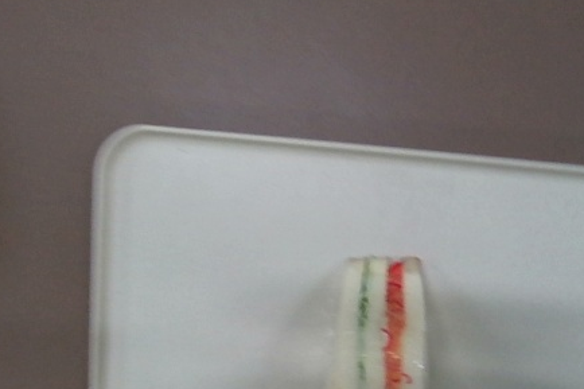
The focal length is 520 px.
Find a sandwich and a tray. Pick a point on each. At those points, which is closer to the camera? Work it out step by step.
Sandwich: at (377, 373), depth ≈ 29.5 cm
Tray: at (217, 252), depth ≈ 35.4 cm
Comparison: 29.5 < 35.4
Closer: sandwich
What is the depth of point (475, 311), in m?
0.346
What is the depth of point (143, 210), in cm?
35.4
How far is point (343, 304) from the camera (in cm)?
33.0
